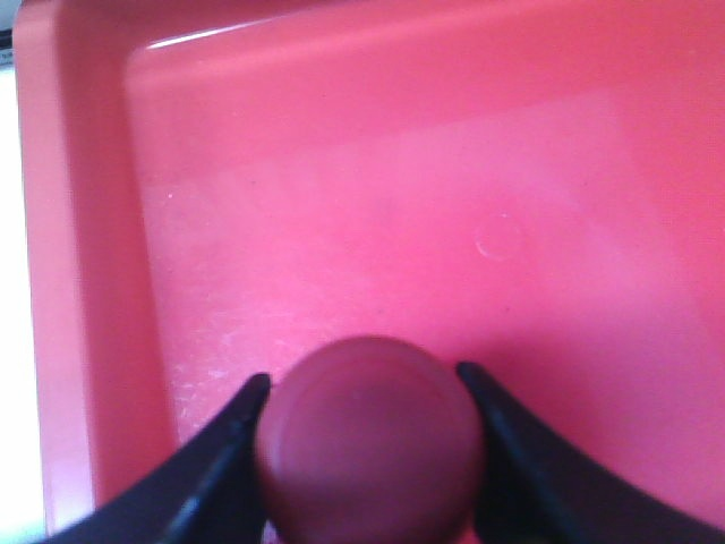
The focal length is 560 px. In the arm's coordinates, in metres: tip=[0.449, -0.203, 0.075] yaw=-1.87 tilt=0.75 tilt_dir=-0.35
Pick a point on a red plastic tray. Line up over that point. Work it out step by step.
Red plastic tray: pixel (482, 180)
Spot straight below the gripper: (373, 412)
Gap right in the picture ~ 0.040 m
Gap up in the picture ~ 0.083 m
Picture right, in the arm's axes = (cos(yaw), sin(yaw)) = (cos(-1.87), sin(-1.87)) = (-0.295, -0.956)
Picture up, in the arm's axes = (-sin(yaw), cos(yaw)) = (0.956, -0.295)
Move = gap right * picture right + gap up * picture up = 0.040 * (-0.295, -0.956) + 0.083 * (0.956, -0.295) = (0.068, -0.063) m
Target = tip + move = (0.449, -0.203) + (0.068, -0.063) = (0.517, -0.266) m
Length of the move = sqrt(0.068**2 + (-0.063)**2) = 0.093 m
Lined up before the move (within 0.02 m)? 0.093 >= 0.02, so no
